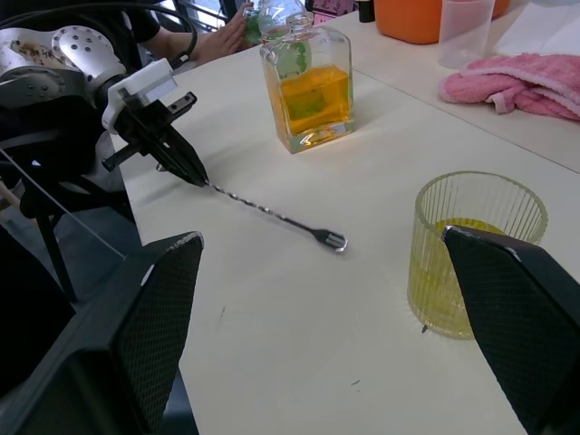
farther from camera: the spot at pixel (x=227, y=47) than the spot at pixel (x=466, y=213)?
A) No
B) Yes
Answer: B
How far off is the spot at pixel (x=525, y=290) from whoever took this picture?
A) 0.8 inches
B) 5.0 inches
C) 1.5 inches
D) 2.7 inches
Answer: D
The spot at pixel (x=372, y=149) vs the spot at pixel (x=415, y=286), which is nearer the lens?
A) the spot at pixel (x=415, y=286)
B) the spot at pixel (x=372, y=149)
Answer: A
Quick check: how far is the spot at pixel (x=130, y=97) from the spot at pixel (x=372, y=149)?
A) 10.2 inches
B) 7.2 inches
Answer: A
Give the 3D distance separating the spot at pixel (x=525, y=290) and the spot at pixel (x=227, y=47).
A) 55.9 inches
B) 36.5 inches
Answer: B
